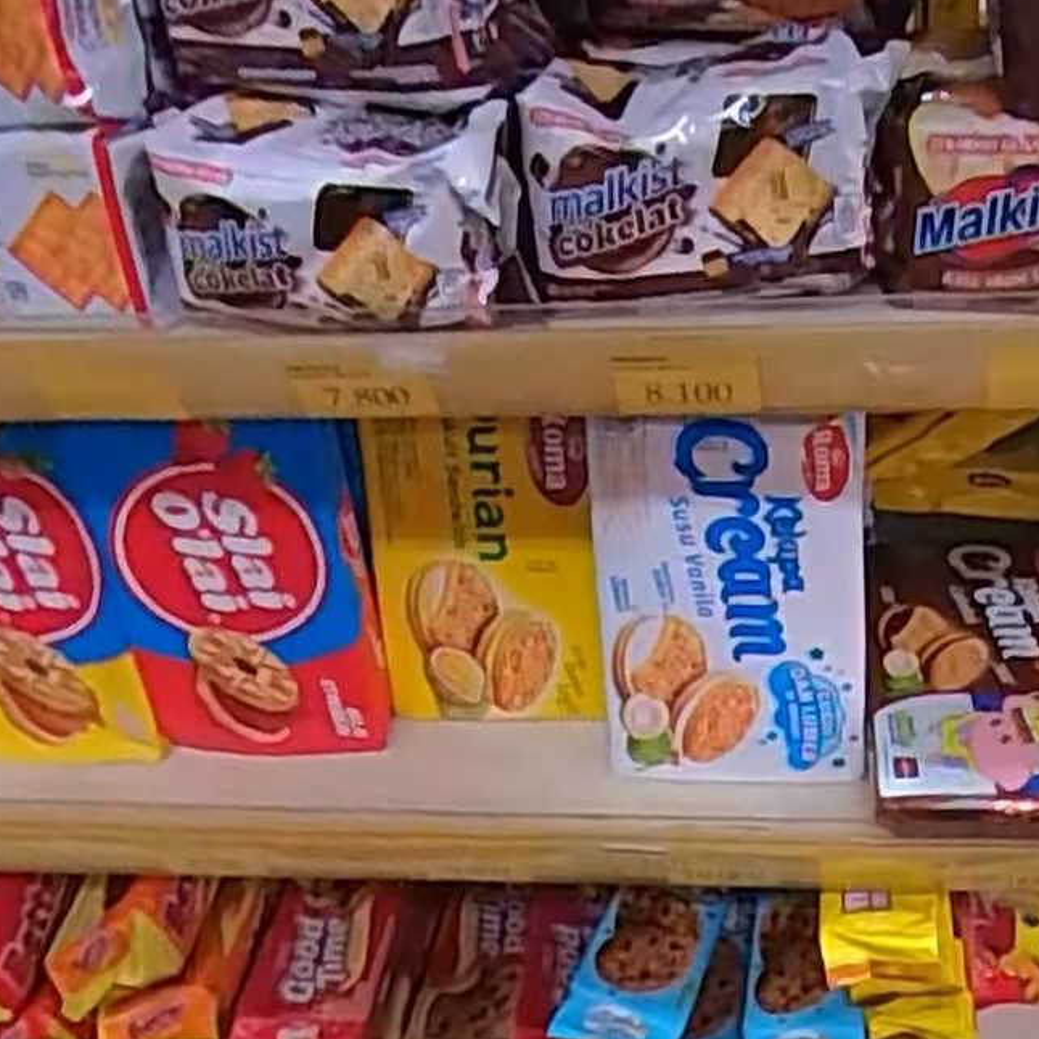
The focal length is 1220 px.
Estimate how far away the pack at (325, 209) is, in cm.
44.2
